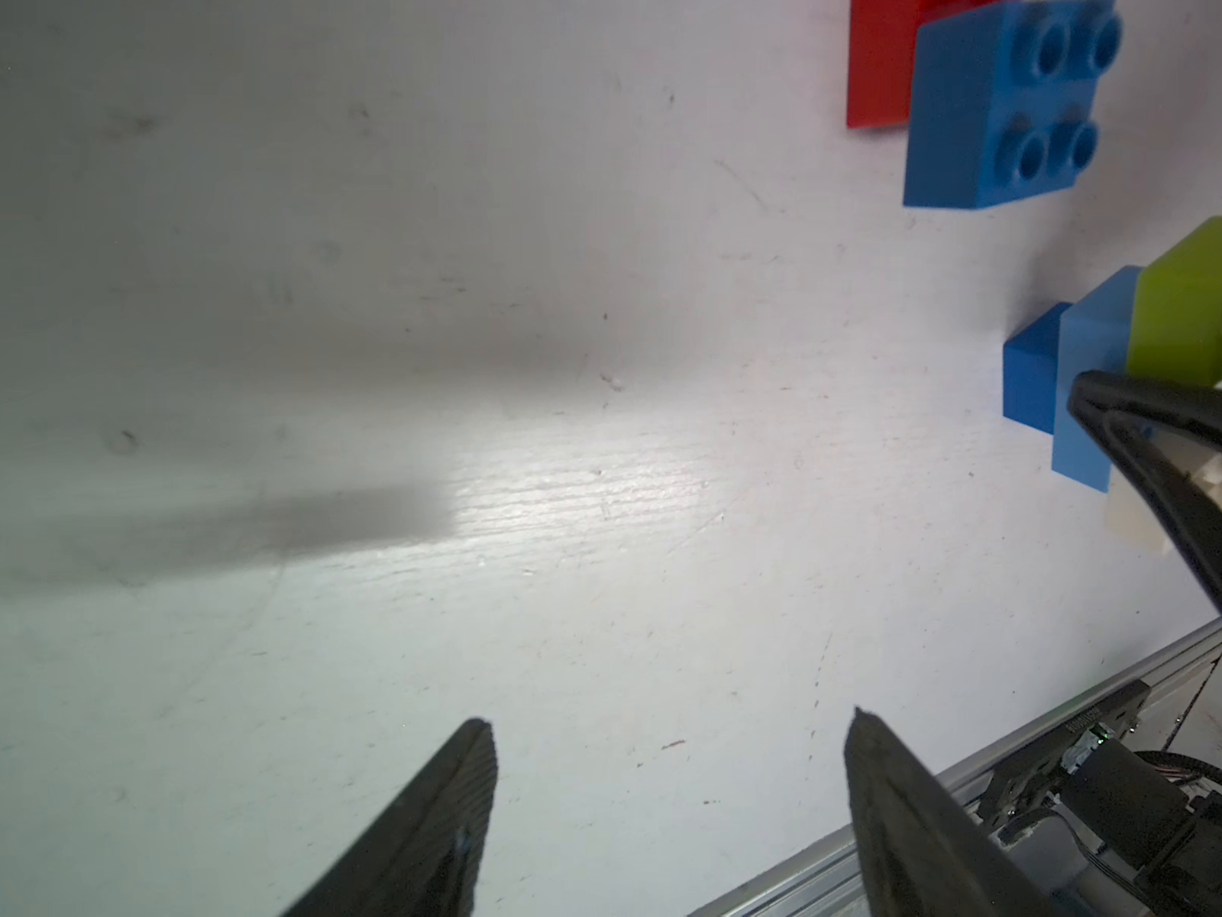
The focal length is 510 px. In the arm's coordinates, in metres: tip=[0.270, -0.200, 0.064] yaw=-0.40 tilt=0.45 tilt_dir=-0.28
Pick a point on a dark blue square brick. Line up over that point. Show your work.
Dark blue square brick: at (1004, 102)
Where the gripper would land: (590, 575)
Gap right in the image: about 0.075 m
Gap up in the image: about 0.101 m
Image right, in the arm's axes = (cos(yaw), sin(yaw)) = (cos(-0.40), sin(-0.40)) = (0.921, -0.389)
Image up, in the arm's axes = (-sin(yaw), cos(yaw)) = (0.389, 0.921)
Move = gap right * image right + gap up * image up = 0.075 * (0.921, -0.389) + 0.101 * (0.389, 0.921) = (0.108, 0.064) m
New position = tip + move = (0.270, -0.200) + (0.108, 0.064) = (0.378, -0.136) m
Length of the move = sqrt(0.108^2 + 0.064^2) = 0.126 m
Lined up to begin with (within 0.02 m)? 0.126 >= 0.02, so no
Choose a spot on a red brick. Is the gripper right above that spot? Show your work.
Red brick: at (878, 63)
Where the gripper would land: (590, 575)
Gap right in the image: about 0.069 m
Gap up in the image: about 0.112 m
Image right, in the arm's axes = (cos(yaw), sin(yaw)) = (cos(-0.40), sin(-0.40)) = (0.921, -0.389)
Image up, in the arm's axes = (-sin(yaw), cos(yaw)) = (0.389, 0.921)
Move = gap right * image right + gap up * image up = 0.069 * (0.921, -0.389) + 0.112 * (0.389, 0.921) = (0.107, 0.076) m
New position = tip + move = (0.270, -0.200) + (0.107, 0.076) = (0.377, -0.124) m
Length of the move = sqrt(0.107^2 + 0.076^2) = 0.131 m
Lined up (within 0.02 m)? 0.131 >= 0.02, so no
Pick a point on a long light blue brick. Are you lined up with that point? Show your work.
Long light blue brick: at (1096, 331)
Where the gripper would land: (590, 575)
Gap right in the image: about 0.153 m
Gap up in the image: about 0.053 m
Image right, in the arm's axes = (cos(yaw), sin(yaw)) = (cos(-0.40), sin(-0.40)) = (0.921, -0.389)
Image up, in the arm's axes = (-sin(yaw), cos(yaw)) = (0.389, 0.921)
Move = gap right * image right + gap up * image up = 0.153 * (0.921, -0.389) + 0.053 * (0.389, 0.921) = (0.162, -0.011) m
New position = tip + move = (0.270, -0.200) + (0.162, -0.011) = (0.432, -0.211) m
Length of the move = sqrt(0.162^2 + (-0.011)^2) = 0.162 m
Lined up (within 0.02 m)? 0.162 >= 0.02, so no
